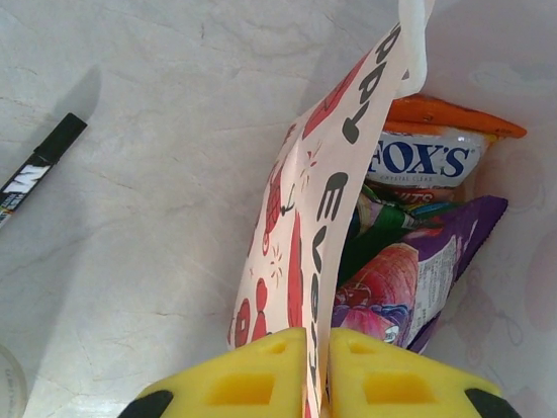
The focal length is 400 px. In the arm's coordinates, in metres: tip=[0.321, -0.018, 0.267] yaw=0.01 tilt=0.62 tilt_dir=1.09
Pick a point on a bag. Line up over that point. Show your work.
Bag: pixel (530, 40)
Where the gripper would land: (219, 267)
Error right in the picture ~ 0.095 m
Error up in the picture ~ 0.099 m
Picture right, in the arm's axes = (cos(yaw), sin(yaw)) = (cos(0.01), sin(0.01)) = (1.000, 0.010)
Picture up, in the arm's axes = (-sin(yaw), cos(yaw)) = (-0.010, 1.000)
Move = error right * picture right + error up * picture up = 0.095 * (1.000, 0.010) + 0.099 * (-0.010, 1.000) = (0.094, 0.100) m
Goal = tip + move = (0.321, -0.018) + (0.094, 0.100) = (0.415, 0.082) m
Distance to move = sqrt(0.094**2 + 0.100**2) = 0.137 m
Lined up to begin with (within 0.02 m)? 0.137 >= 0.02, so no
